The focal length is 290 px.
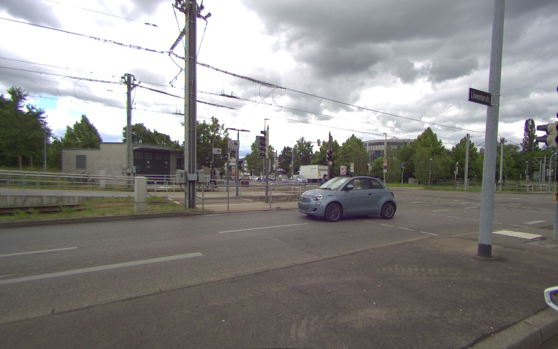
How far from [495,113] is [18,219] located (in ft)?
37.0

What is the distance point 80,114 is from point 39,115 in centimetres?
1753

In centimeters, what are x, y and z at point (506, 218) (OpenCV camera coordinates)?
(818, 146, 1036)

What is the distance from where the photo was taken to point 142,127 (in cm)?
4986

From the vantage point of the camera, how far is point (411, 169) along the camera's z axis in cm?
6522

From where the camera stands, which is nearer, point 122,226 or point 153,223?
point 122,226

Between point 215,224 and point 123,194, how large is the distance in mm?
9379

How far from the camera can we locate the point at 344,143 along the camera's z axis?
248ft

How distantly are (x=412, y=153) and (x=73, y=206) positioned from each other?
186ft

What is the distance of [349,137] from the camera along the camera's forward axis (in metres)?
63.3

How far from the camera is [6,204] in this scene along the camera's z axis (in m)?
12.3

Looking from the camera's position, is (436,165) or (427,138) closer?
(436,165)

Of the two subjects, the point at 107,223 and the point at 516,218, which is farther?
the point at 516,218

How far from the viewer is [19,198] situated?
502 inches

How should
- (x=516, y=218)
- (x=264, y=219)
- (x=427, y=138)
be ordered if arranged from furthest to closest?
(x=427, y=138)
(x=516, y=218)
(x=264, y=219)

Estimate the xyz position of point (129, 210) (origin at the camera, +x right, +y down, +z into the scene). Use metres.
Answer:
(-5.06, 1.08, 9.54)

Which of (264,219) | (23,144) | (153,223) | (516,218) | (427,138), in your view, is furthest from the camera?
(427,138)

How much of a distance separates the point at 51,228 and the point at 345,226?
7698 millimetres

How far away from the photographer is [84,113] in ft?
136

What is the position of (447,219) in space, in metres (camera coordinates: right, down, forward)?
(5.74, 1.42, 9.84)

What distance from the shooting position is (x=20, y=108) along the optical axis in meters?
29.5

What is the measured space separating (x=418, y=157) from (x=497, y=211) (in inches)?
1826

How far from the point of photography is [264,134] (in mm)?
14910
